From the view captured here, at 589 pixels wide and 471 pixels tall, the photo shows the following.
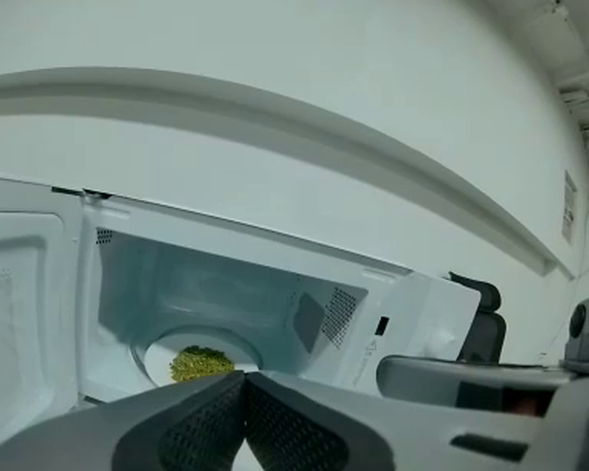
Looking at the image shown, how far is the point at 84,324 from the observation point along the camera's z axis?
0.164m

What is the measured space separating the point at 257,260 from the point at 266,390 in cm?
13.2

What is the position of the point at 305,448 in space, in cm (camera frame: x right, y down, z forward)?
(0.8, 7.6, 6.4)

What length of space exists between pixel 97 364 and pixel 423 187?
4.617 feet

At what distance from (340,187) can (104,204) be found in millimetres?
977

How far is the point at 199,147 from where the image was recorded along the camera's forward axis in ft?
2.875

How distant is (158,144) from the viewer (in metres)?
0.827

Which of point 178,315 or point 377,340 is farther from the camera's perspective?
point 178,315

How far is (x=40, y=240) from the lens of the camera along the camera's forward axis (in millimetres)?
105

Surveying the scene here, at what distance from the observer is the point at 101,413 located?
4.6 centimetres

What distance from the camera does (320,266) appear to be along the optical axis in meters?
0.222

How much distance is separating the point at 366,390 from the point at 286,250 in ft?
0.667

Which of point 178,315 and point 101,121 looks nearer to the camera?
point 178,315

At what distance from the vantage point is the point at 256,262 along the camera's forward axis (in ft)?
0.674

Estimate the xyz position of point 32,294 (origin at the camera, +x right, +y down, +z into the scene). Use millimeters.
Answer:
(-192, 39, 102)

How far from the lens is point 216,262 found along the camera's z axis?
0.449 meters

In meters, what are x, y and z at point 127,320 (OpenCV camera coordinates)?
(-0.266, 0.135, 0.295)

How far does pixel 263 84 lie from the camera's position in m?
0.785

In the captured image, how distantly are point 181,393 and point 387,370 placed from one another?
0.126 metres

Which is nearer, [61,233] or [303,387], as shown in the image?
[303,387]

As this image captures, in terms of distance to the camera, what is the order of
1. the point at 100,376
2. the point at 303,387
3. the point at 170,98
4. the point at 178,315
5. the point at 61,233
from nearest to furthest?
the point at 303,387 → the point at 61,233 → the point at 100,376 → the point at 178,315 → the point at 170,98

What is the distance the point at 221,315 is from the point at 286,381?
0.406 m

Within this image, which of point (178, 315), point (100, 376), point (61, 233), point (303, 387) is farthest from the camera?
point (178, 315)
